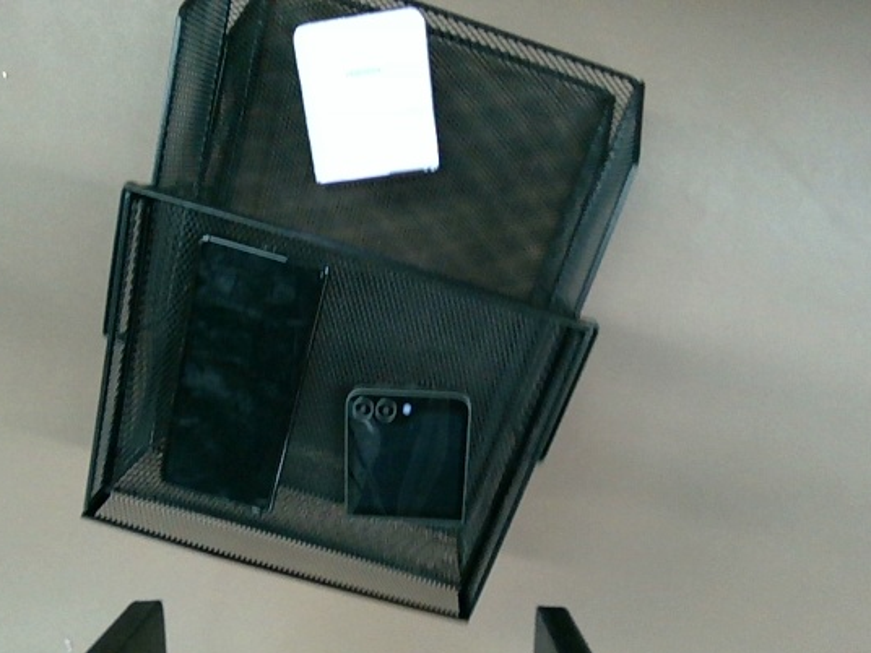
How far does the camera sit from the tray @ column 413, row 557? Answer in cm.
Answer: 42.0 centimeters.
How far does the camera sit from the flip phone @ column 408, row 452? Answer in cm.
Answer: 36.4 centimeters.
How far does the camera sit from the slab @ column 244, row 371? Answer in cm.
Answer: 35.6 centimeters.
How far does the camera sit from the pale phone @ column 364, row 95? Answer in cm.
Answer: 36.1 centimeters.
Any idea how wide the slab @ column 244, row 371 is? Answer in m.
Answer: 0.070 meters.
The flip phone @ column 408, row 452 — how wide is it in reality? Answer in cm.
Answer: 7.0 centimeters.
